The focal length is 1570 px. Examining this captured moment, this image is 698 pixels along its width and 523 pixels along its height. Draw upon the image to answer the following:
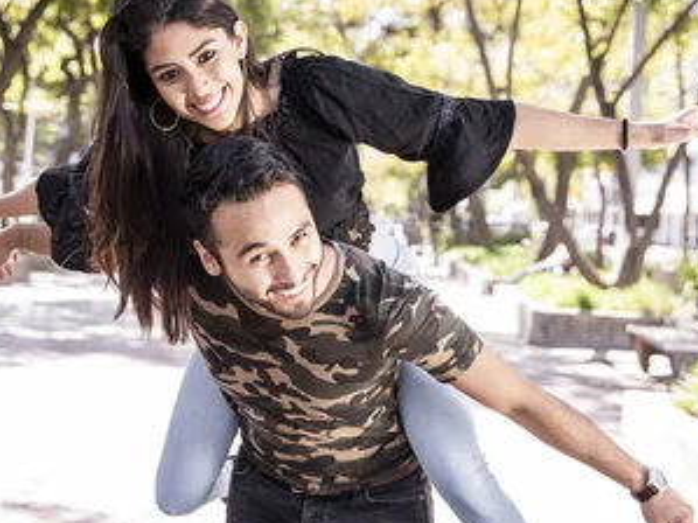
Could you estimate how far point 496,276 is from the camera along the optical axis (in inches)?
1111

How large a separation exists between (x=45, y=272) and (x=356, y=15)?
1198 centimetres

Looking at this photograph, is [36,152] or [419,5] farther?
[36,152]

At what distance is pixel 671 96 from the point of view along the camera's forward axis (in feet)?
127

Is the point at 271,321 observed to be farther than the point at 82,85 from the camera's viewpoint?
No

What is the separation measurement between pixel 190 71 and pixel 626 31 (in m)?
27.0

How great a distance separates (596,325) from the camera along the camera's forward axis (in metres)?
17.9

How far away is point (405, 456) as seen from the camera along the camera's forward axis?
3.19m

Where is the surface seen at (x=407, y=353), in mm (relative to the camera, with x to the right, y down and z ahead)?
(107, 169, 2890)

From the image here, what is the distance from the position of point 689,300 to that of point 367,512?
18450mm

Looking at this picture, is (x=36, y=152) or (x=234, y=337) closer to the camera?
(x=234, y=337)

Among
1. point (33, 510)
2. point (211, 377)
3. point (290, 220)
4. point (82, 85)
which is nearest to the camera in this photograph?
point (290, 220)

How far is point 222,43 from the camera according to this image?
10.3 feet

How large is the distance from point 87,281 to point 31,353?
13.6m

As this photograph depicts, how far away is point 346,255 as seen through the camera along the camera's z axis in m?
2.96

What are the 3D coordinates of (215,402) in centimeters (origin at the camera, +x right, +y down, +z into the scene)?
(-29, 31, 343)

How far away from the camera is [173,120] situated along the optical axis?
3.17 metres

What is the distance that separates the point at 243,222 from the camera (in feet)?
8.87

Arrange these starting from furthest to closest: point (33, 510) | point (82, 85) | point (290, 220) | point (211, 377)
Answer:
point (82, 85) → point (33, 510) → point (211, 377) → point (290, 220)

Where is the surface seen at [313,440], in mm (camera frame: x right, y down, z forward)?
(-67, 343, 3035)

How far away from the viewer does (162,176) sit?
311cm

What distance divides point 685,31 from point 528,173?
4851 millimetres

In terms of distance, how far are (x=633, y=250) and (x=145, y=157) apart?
17766 mm
